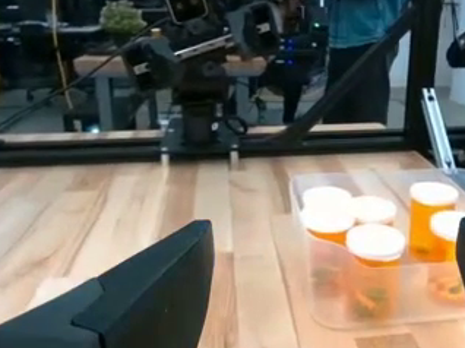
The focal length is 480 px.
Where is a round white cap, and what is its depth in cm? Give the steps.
Position in the image: (373, 209)
Opposite edges: (351, 209), (397, 209)
Apparent span = 397 - 351 = 46 px
Actual span: about 4.0 cm
Distance = focal length * actual span / apparent span = 480 * 4.0 / 46 = 41.7 cm
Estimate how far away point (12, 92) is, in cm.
411.0
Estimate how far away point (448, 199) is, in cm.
44.3
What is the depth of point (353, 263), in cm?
37.6
